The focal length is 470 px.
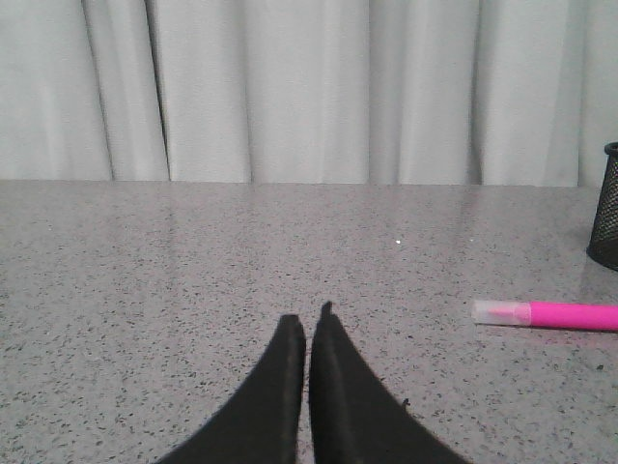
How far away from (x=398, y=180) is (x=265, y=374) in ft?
1.95

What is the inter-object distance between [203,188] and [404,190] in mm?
257

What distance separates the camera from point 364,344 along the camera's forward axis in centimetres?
29.6

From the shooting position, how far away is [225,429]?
0.07 m

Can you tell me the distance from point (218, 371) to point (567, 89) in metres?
0.56

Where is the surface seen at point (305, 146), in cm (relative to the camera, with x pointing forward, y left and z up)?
(63.5, 0.5, 8.9)

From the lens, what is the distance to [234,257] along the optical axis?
414mm

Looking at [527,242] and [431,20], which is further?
[431,20]

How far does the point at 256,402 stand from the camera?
75 mm

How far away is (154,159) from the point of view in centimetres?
61.9

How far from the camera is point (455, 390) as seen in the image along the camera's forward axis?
0.851 ft

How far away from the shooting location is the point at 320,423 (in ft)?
0.30

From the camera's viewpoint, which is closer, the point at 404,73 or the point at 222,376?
the point at 222,376

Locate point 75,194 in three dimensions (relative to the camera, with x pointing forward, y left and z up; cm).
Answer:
(57.8, 28.2, 2.2)

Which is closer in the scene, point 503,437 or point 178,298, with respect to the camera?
point 503,437

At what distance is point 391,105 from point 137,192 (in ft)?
1.12

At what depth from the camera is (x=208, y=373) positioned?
26.8cm

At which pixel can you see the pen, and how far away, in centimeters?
(547, 313), 31.4 centimeters
